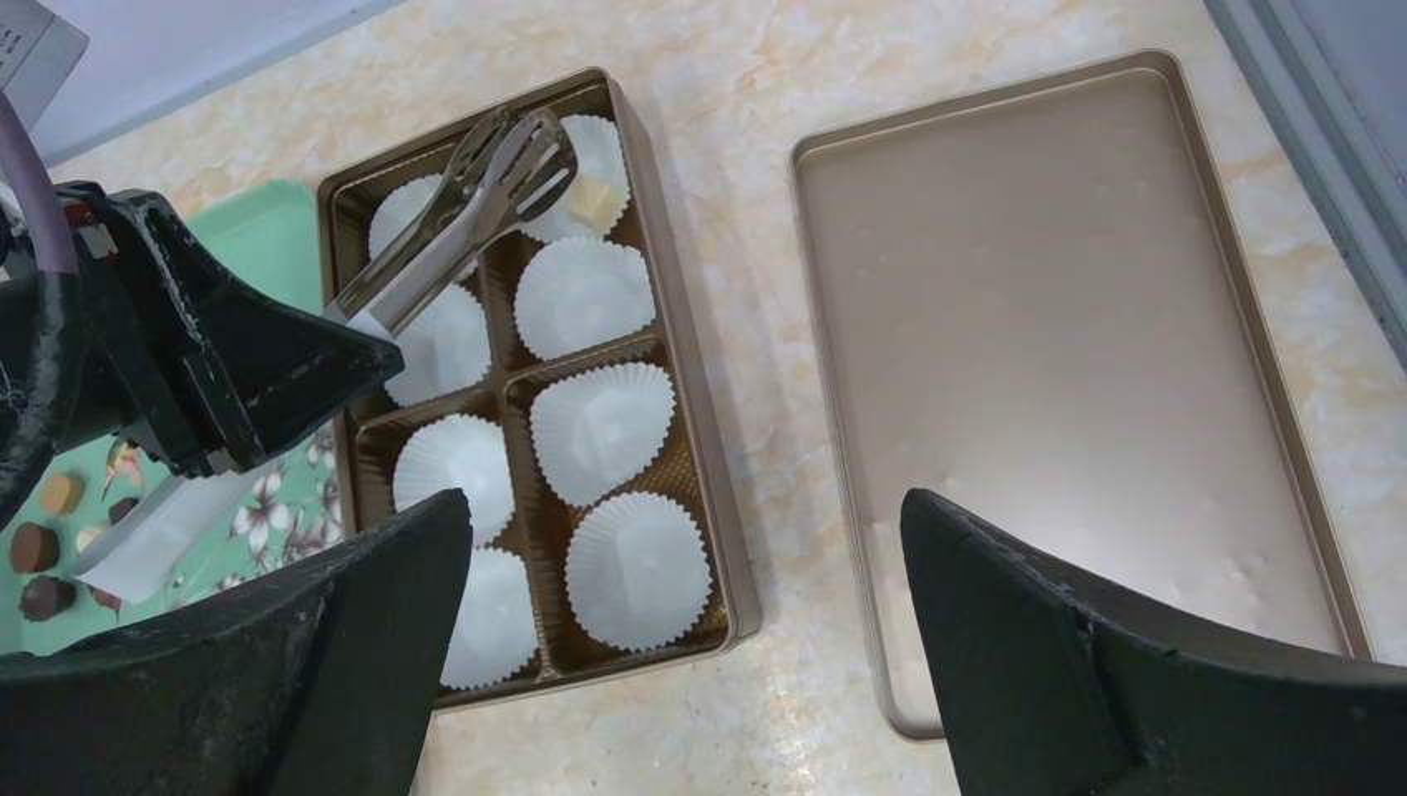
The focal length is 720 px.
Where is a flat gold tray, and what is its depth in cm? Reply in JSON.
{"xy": [1062, 349], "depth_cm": 36.0}
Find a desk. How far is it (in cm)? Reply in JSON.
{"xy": [730, 251], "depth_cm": 41.8}
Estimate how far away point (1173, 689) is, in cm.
6.4
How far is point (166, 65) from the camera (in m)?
0.545
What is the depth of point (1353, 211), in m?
0.340
